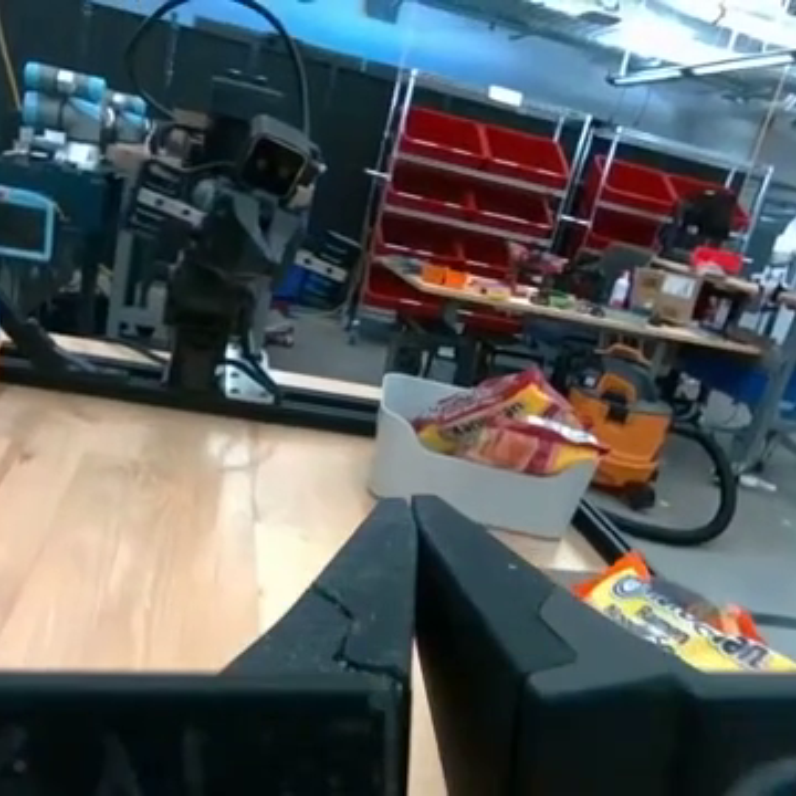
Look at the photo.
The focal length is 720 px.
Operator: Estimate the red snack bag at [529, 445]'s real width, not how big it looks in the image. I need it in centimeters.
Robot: about 4.9cm
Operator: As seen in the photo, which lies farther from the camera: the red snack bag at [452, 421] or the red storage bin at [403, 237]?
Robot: the red storage bin
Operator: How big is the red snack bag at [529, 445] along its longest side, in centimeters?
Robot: about 9.8cm
